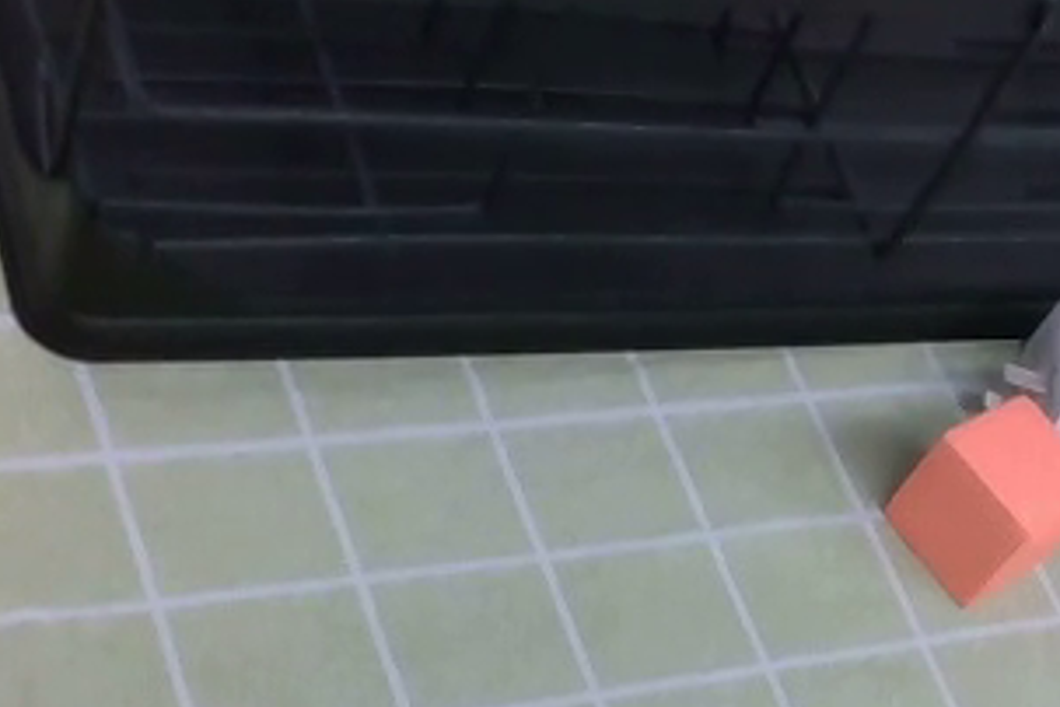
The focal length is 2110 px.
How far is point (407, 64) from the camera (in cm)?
57.9
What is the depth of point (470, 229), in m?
0.530
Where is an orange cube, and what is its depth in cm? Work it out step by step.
Position in the image: (998, 491)
Opposite edges: (942, 438), (1043, 558)
Span in the image = √((1043 - 942)² + (558 - 438)²) = 157 px
Physical span ≈ 4.2 cm
Distance = focal length · physical span / span in the image = 2110 · 4.2 / 157 = 56.4 cm
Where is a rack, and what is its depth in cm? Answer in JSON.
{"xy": [876, 54], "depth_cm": 67.4}
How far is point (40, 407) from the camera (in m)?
0.494
